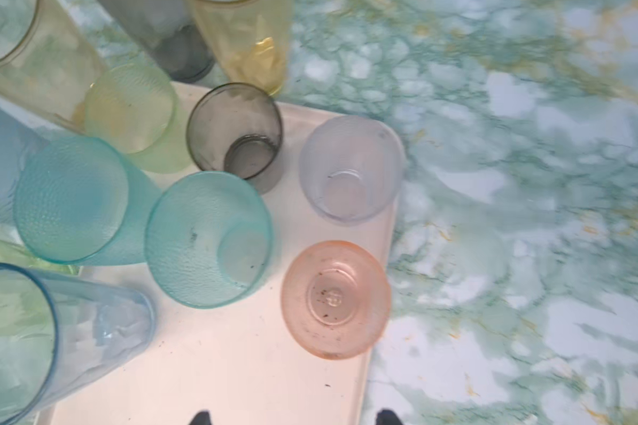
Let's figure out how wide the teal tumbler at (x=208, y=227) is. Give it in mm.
79
